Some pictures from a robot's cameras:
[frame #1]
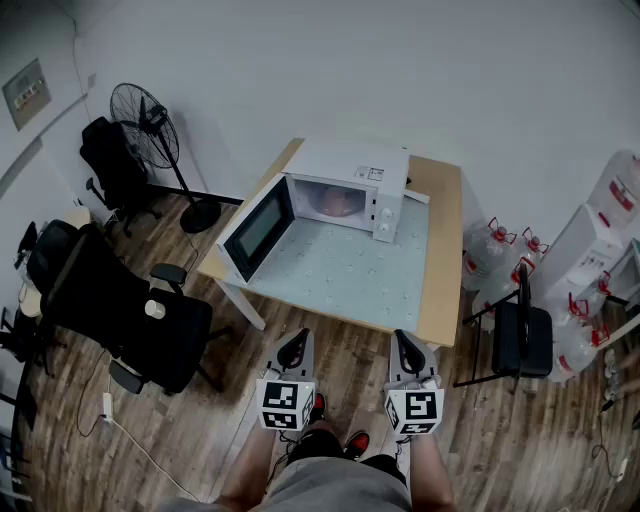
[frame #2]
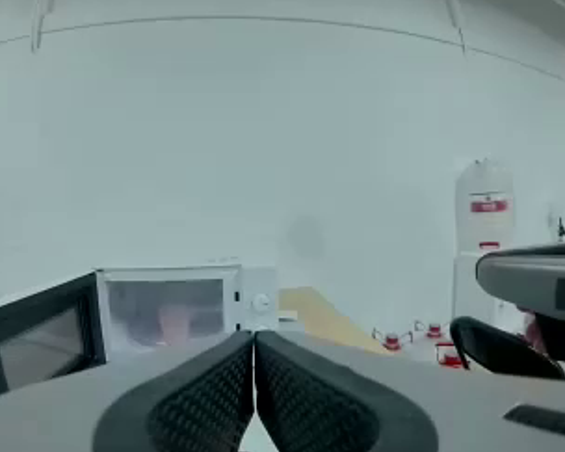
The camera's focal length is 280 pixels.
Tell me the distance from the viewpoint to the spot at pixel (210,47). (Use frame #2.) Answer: 45.8 inches.
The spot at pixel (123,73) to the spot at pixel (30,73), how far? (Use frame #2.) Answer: 20.7 inches.
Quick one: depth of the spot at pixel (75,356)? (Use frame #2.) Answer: 18.5 inches.
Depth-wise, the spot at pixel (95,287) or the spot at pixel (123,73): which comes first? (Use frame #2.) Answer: The spot at pixel (95,287).
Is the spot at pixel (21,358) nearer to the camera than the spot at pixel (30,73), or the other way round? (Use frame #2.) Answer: The spot at pixel (21,358).
